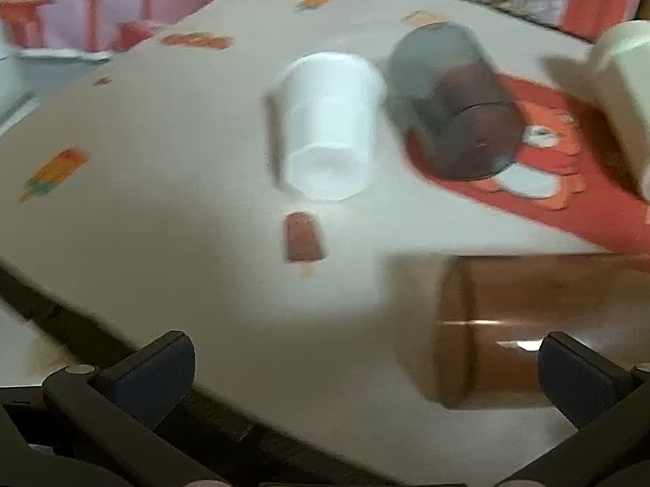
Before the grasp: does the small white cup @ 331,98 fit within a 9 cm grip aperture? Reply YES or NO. YES
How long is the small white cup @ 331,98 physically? Estimated 9 cm.
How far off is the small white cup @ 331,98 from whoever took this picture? Its depth is about 29 cm.
